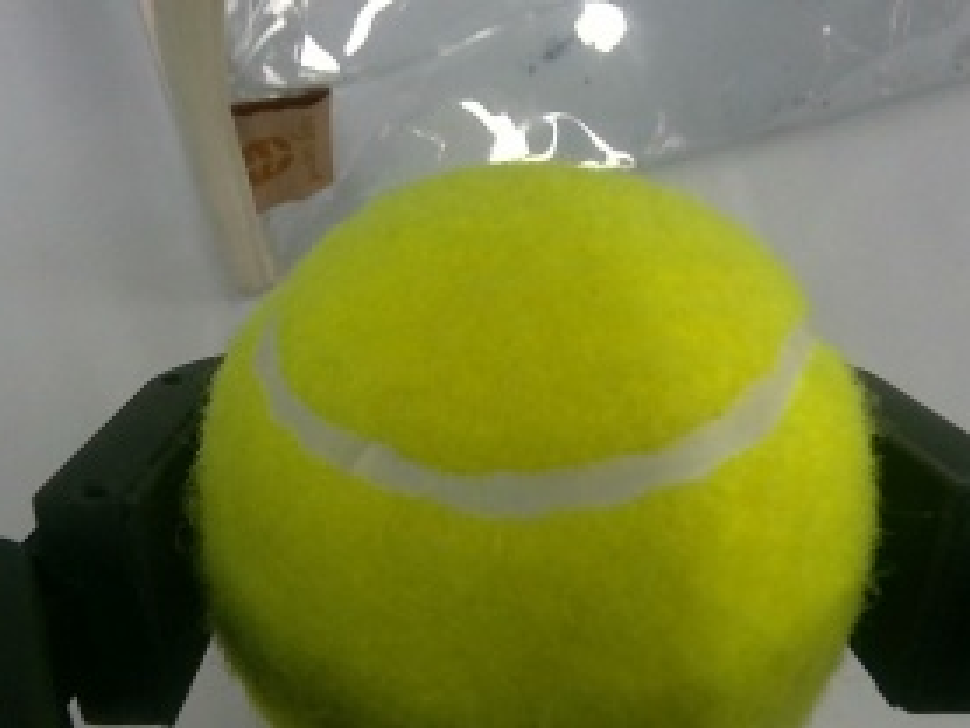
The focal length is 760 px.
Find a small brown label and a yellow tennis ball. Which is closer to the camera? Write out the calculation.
Small brown label: pixel (285, 152), depth ≈ 13.5 cm
Yellow tennis ball: pixel (527, 509), depth ≈ 6.1 cm
Depths: 6.1 < 13.5
Closer: yellow tennis ball
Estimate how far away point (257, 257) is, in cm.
16.1
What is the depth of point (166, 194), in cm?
17.8
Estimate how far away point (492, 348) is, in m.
0.07
